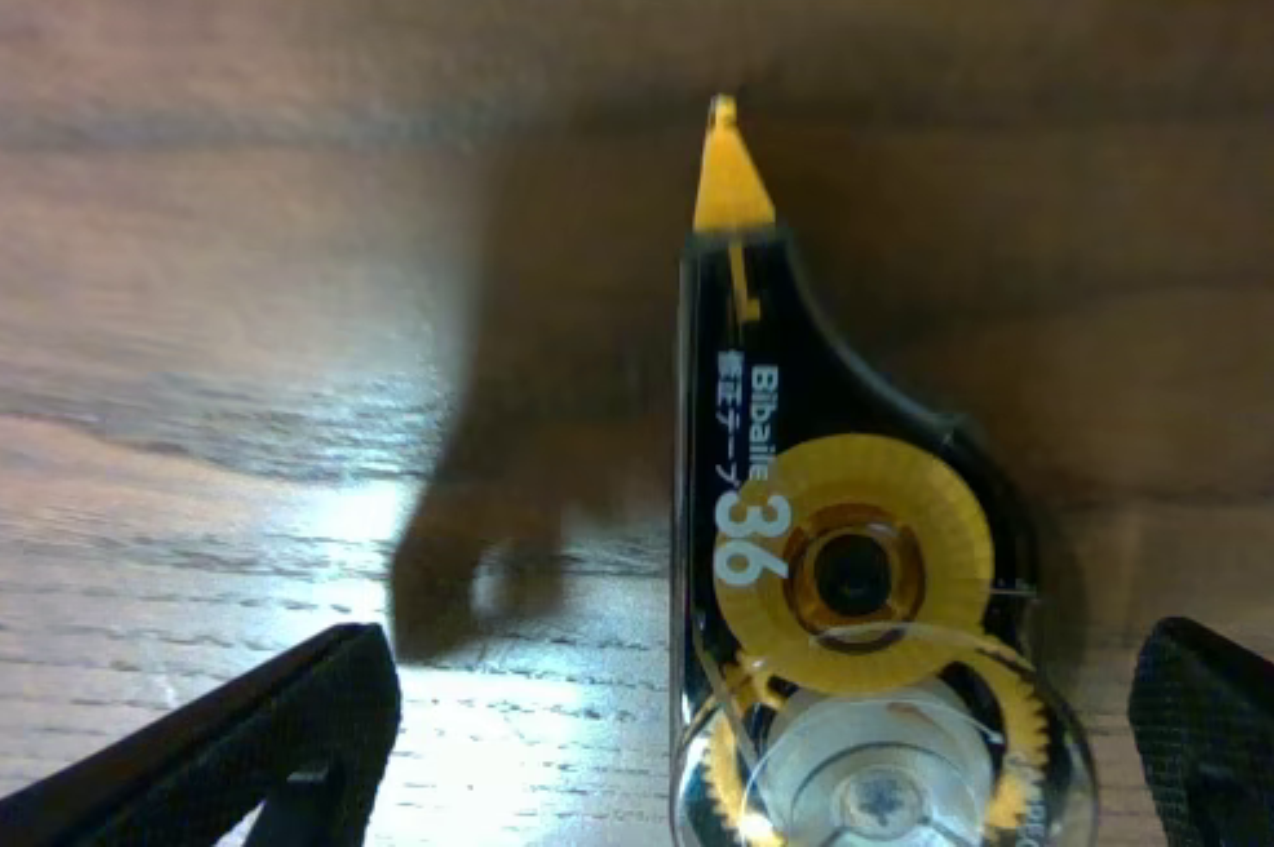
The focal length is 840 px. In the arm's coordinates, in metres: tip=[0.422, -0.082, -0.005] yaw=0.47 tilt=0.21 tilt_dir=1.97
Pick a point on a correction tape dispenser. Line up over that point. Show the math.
Correction tape dispenser: at (830, 525)
Going straight down, the gripper lands at: (758, 686)
Offset right in the image ≈ 0.007 m
Offset up in the image ≈ 0.023 m
Image right, in the arm's axes = (cos(yaw), sin(yaw)) = (cos(0.47), sin(0.47)) = (0.892, 0.453)
Image up, in the arm's axes = (-sin(yaw), cos(yaw)) = (-0.453, 0.892)
Move = offset right · image right + offset up · image up = 0.007 · (0.892, 0.453) + 0.023 · (-0.453, 0.892) = (-0.004, 0.024) m
New position = tip + move = (0.422, -0.082) + (-0.004, 0.024) = (0.418, -0.058) m
Distance to move = √((-0.004)² + 0.024²) = 0.024 m
Lined up to begin with (within 0.02 m)? 0.024 ≥ 0.02, so no
